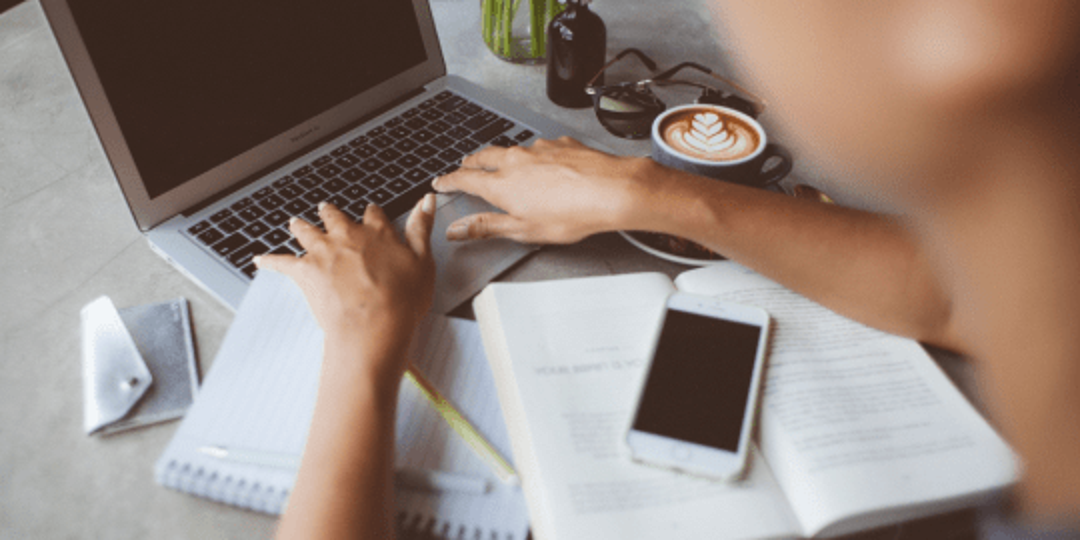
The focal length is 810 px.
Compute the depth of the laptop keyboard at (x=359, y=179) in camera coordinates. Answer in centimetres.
62.2 cm.
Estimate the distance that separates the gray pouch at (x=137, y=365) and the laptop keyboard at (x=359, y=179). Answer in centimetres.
21.4 cm.
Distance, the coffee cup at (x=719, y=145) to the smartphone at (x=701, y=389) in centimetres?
21.1 cm.
